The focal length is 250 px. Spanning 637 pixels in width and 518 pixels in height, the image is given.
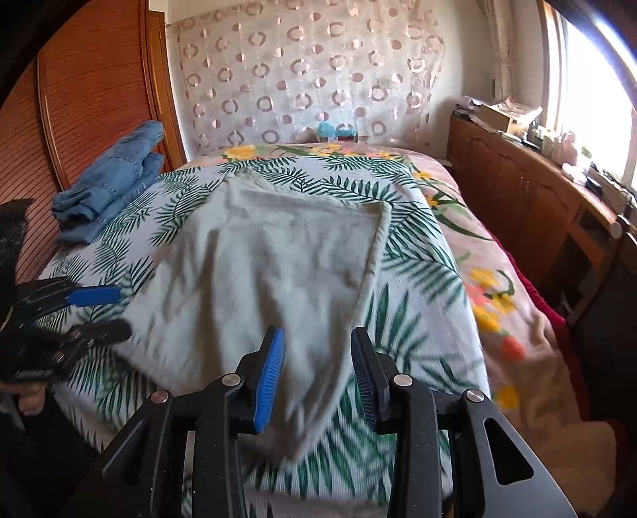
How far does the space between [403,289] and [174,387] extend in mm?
186

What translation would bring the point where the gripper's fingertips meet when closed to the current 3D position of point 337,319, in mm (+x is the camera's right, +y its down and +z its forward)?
(13, -4, 41)

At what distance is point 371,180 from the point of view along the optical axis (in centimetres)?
34.3

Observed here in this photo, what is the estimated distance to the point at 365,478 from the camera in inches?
3.86

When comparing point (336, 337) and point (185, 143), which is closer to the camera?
point (336, 337)

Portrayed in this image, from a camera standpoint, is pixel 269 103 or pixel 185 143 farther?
pixel 185 143

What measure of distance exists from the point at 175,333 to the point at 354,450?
146 mm

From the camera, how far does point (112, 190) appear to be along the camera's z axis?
297 millimetres

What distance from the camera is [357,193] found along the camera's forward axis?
314 millimetres

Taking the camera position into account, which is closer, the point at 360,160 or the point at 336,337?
the point at 336,337

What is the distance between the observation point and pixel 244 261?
0.679 feet

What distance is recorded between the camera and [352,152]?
46.13 inches

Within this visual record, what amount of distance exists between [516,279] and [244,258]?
702 millimetres

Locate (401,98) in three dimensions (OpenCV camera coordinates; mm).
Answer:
(673, -1386, 1528)

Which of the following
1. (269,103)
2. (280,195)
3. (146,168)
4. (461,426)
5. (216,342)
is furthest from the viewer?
(269,103)

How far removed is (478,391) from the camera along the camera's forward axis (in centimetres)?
6.5

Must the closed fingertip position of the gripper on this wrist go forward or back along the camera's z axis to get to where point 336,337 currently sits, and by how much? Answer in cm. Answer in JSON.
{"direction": "forward", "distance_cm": 2.9}

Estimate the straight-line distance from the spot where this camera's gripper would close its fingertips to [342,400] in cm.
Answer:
4.2

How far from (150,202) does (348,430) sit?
0.444 meters

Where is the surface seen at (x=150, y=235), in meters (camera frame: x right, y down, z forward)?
(-0.225, -0.051, 0.278)

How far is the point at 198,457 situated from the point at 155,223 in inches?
13.65

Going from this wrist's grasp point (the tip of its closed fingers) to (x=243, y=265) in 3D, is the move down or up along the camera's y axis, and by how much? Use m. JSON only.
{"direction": "up", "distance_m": 0.043}

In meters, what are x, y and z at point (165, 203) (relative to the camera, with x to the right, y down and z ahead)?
(-0.250, -0.116, 0.343)

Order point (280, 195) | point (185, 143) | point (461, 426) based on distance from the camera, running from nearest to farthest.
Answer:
1. point (461, 426)
2. point (280, 195)
3. point (185, 143)

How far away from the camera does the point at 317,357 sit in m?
0.147

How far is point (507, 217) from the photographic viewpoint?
3.580ft

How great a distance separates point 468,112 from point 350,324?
2.058 meters
